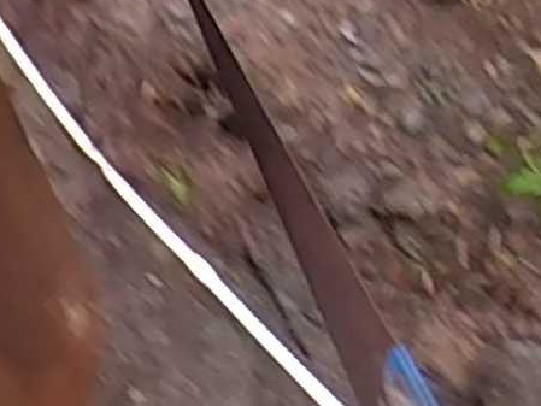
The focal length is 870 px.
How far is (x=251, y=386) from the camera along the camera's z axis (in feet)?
4.966

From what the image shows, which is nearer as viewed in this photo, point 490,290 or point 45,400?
point 45,400

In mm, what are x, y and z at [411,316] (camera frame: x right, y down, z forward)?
(250, 201, 1519)

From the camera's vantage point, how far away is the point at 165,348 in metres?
1.590

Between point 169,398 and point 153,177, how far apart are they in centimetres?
38.7

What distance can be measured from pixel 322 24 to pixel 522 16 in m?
0.319

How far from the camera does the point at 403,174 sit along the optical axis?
1411 millimetres

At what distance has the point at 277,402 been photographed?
1463 millimetres

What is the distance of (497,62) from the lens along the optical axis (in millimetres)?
1395

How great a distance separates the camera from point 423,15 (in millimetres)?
1404

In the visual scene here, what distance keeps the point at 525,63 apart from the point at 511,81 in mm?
36

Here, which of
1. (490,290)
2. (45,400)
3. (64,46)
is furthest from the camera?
(64,46)

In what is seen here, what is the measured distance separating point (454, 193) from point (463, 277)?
0.143 metres

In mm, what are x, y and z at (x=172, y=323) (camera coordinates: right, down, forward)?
(-180, 223, 1604)

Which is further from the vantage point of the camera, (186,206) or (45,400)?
(186,206)

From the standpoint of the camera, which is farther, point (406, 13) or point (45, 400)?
point (406, 13)

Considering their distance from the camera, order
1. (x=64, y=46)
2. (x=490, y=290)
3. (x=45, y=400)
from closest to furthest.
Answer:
1. (x=45, y=400)
2. (x=490, y=290)
3. (x=64, y=46)

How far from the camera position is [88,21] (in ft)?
5.008

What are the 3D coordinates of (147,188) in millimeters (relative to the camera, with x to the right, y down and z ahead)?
(-218, -25, 1555)

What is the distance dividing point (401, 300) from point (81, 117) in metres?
0.678

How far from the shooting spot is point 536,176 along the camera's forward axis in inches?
49.89

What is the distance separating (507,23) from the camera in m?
1.376

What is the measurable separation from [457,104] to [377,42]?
6.46 inches
